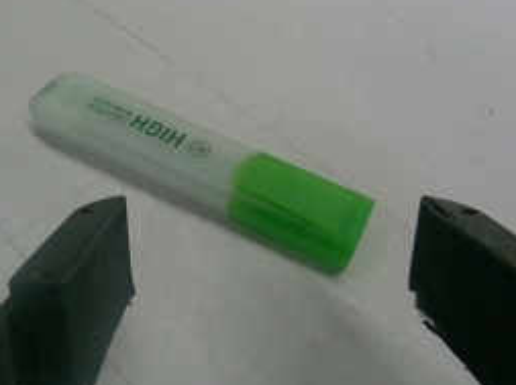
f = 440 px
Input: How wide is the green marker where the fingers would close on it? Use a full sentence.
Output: The estimated width of the green marker is 22 mm.
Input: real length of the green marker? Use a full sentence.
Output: Measured along its longest side, the green marker is about 119 mm.
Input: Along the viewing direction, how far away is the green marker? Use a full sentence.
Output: Looking through the camera, the green marker is about 132 mm away.
